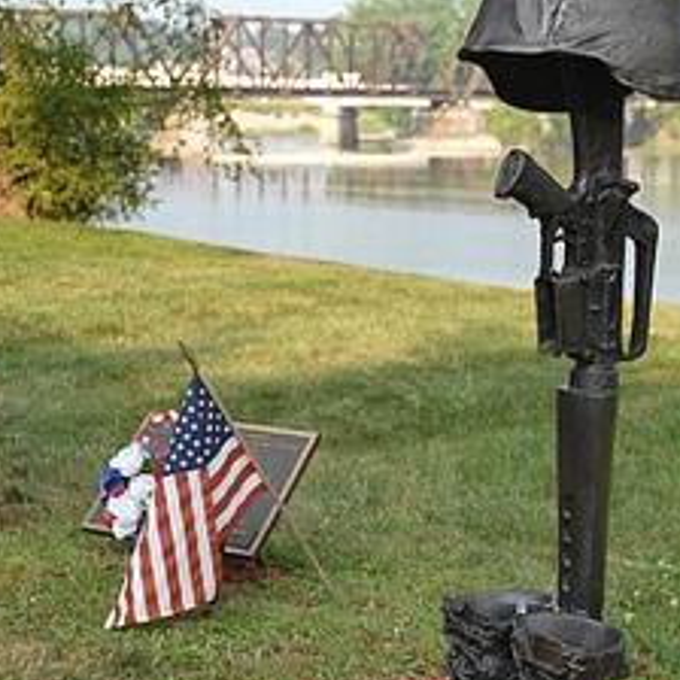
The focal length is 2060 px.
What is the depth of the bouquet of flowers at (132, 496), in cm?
637.9
